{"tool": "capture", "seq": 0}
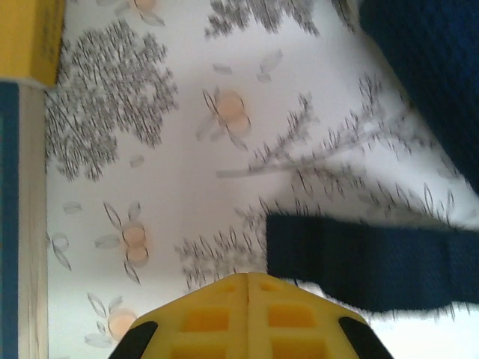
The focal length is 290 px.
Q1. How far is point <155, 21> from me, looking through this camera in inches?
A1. roughly 4.3 inches

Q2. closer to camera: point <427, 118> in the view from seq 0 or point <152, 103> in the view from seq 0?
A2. point <427, 118> in the view from seq 0

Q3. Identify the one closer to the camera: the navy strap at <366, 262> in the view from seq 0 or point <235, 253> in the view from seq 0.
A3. the navy strap at <366, 262> in the view from seq 0

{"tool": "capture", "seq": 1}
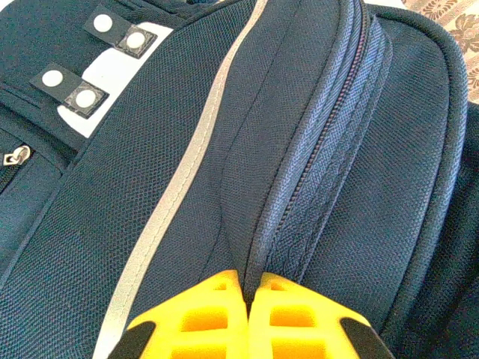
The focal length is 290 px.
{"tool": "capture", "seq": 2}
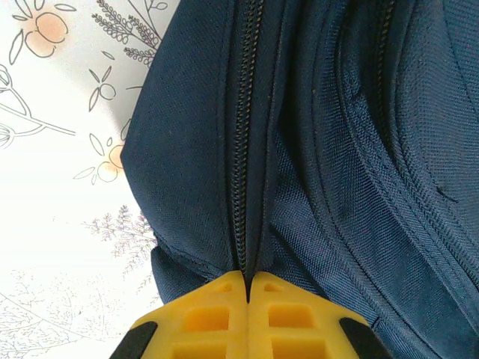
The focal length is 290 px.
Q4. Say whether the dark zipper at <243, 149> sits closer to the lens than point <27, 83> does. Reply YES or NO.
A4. YES

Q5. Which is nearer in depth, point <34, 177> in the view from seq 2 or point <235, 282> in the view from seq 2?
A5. point <235, 282> in the view from seq 2

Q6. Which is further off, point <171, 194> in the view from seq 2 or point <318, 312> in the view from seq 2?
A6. point <171, 194> in the view from seq 2

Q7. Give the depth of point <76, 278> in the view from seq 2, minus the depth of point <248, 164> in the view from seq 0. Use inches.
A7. 1.5 inches

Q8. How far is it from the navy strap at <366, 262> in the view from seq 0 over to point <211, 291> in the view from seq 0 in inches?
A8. roughly 1.8 inches

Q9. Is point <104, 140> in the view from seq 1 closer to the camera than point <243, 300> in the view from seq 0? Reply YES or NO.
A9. NO

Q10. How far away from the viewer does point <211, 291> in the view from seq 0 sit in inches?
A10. roughly 3.1 inches

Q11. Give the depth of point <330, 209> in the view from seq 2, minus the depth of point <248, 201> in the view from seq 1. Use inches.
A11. 1.1 inches

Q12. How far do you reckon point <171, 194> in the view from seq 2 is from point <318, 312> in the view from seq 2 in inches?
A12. roughly 2.8 inches

